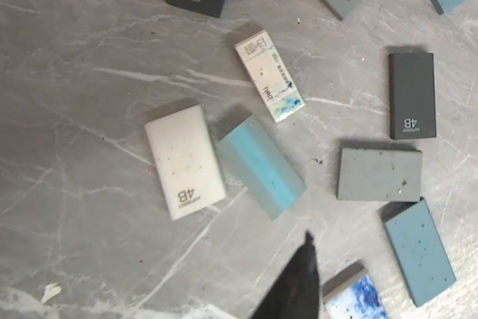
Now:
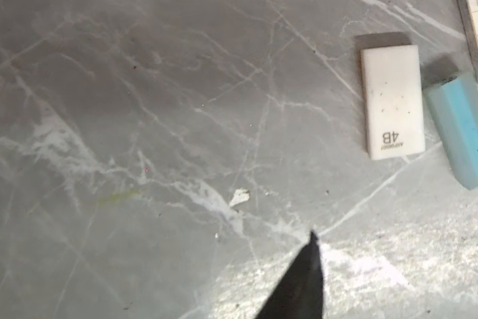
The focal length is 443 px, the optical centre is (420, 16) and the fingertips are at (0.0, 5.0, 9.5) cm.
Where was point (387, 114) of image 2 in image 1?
[178, 175]
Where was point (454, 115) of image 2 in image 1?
[243, 157]
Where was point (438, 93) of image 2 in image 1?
[225, 141]
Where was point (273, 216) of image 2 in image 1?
[89, 299]
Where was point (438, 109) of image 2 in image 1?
[228, 156]
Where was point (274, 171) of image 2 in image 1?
[82, 257]
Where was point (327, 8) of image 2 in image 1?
[108, 96]
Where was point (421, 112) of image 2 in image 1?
[215, 163]
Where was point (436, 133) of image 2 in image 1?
[238, 178]
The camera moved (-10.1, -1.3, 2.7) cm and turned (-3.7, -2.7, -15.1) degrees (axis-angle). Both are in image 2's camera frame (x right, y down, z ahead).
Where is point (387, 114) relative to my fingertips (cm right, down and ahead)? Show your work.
Match in image 1: (178, 175)
Lens distortion: small
With the camera's turn undone = (178, 175) rotated by (3.7, 2.7, 15.1) degrees = (180, 78)
Parallax in x = 180 − 387 = -207 px
Pixels from centre = 180 − 420 = -240 px
Depth = (focal length × move right − pixels from centre × move ahead) / parallax = (443 × (-10.1) − (-240) × 2.7) / (-207) = (-4474.3 − (-648)) / (-207) = -3826.3 / (-207) = 18.5 cm
Right of the camera ≈ -1.4 cm
Down from the camera ≈ 3.8 cm
Offset = (right, down, depth) − fingertips = (-1.4, 3.8, 18.5) − (0.0, 5.0, 9.5) = (-1.4, -1.2, 9.0) cm
Between the fingers? no
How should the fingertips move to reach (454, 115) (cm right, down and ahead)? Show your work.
Match in image 1: (243, 157)
Lens distortion: small
With the camera's turn undone = (243, 157) rotated by (3.7, 2.7, 15.1) degrees = (243, 78)
Parallax in x = 243 − 454 = -211 px
Pixels from centre = 243 − 420 = -177 px
Depth = (focal length × move right − pixels from centre × move ahead) / parallax = (443 × (-10.1) − (-177) × 2.7) / (-211) = (-4474.3 − (-477.9)) / (-211) = -3996.4 / (-211) = 18.9 cm
Right of the camera ≈ 1.4 cm
Down from the camera ≈ 4.0 cm
Offset = (right, down, depth) − fingertips = (1.4, 4.0, 18.9) − (0.0, 5.0, 9.5) = (1.4, -1.0, 9.4) cm
Between the fingers? no
